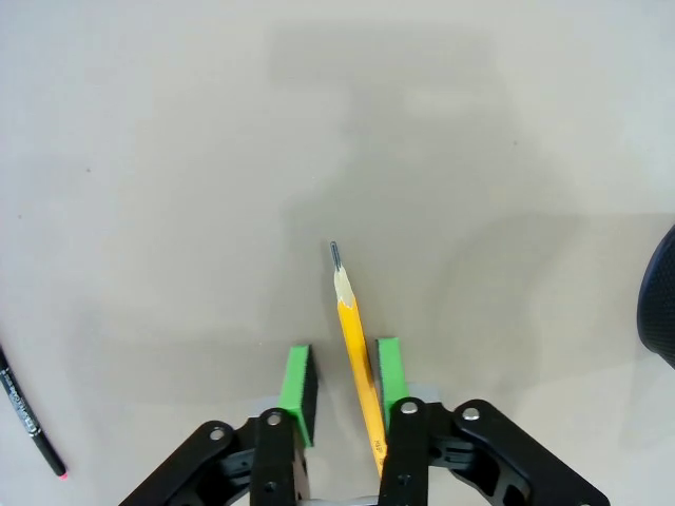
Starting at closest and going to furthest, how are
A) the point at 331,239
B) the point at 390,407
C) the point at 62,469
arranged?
the point at 390,407 < the point at 331,239 < the point at 62,469

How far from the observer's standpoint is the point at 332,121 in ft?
0.420

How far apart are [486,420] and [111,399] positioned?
191 mm

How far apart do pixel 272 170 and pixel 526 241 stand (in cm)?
10.2

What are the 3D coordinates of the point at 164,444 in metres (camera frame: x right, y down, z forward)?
(-0.100, 0.106, 0.186)

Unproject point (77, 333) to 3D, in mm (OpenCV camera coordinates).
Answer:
(-136, 39, 165)

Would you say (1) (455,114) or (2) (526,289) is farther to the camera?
(2) (526,289)

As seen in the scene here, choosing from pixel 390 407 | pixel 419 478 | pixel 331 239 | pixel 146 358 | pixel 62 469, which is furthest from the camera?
pixel 62 469

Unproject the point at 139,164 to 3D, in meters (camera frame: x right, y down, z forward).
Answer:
(-0.079, -0.038, 0.135)

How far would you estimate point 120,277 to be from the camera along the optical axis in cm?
15.2

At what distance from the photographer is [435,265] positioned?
14.4 cm

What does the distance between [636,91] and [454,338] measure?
135 millimetres

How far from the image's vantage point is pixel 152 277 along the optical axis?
0.152 metres

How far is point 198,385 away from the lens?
16.9 centimetres

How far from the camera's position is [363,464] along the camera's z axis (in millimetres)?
182

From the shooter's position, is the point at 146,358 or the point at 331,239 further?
the point at 146,358

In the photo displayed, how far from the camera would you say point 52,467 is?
7.81 inches

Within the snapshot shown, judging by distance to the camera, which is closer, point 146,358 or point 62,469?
point 146,358

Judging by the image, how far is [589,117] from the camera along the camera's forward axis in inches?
4.75

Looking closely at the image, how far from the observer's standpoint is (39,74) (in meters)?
0.122

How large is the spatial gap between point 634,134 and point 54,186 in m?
0.256

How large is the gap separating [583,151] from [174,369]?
0.669 feet

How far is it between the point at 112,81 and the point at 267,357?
0.135 m
